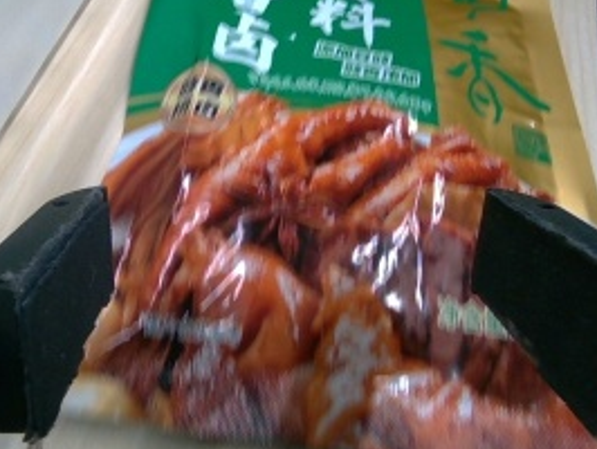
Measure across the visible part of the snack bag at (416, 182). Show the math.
Actual span ≈ 15.9 cm
Edges: (106, 182), (593, 182)
Apparent span = 593 − 106 = 487 px
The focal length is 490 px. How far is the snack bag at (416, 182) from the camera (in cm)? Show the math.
Depth = focal length × actual span ÷ apparent span = 490 × 15.9 ÷ 487 = 16.0 cm
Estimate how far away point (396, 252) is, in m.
0.132
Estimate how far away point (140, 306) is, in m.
0.123
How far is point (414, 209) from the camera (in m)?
0.138
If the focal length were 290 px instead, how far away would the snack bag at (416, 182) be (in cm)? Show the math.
Depth = focal length × actual span ÷ apparent span = 290 × 15.9 ÷ 487 = 9.5 cm
